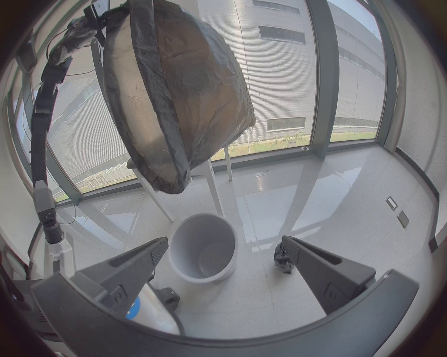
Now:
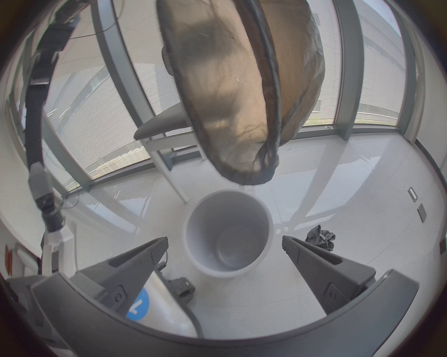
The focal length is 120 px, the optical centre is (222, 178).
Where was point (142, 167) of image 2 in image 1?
[130, 186]
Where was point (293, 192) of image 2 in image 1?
[268, 211]
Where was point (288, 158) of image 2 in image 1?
[267, 179]
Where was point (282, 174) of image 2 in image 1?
[259, 195]
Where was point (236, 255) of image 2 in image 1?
[216, 268]
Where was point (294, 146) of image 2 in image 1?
[271, 168]
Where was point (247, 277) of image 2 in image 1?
[226, 288]
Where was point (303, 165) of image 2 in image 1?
[278, 186]
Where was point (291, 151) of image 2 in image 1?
[269, 172]
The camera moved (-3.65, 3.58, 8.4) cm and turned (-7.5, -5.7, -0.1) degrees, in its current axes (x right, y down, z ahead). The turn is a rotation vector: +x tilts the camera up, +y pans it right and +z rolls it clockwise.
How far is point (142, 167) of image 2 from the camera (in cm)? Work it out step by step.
In image 1: (130, 186)
Lens distortion: too large to triangulate
Depth ≈ 98.7 cm
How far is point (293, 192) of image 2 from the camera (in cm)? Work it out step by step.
In image 1: (268, 211)
Lens distortion: too large to triangulate
Depth ≈ 54.9 cm
